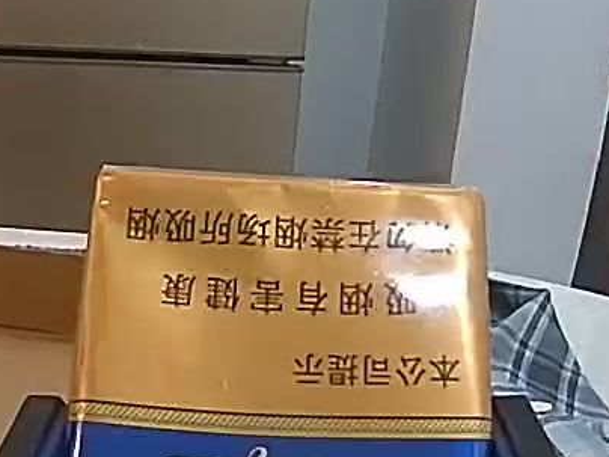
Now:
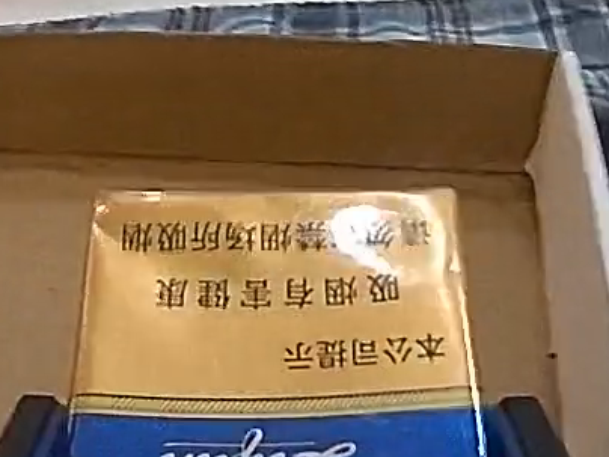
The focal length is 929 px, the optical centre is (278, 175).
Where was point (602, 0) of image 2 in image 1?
hidden
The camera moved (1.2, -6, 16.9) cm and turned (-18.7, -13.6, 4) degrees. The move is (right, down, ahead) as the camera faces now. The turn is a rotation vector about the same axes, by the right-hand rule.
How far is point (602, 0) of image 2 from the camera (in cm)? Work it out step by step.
In image 1: hidden, so can't triangulate
Estimated depth: about 33.2 cm
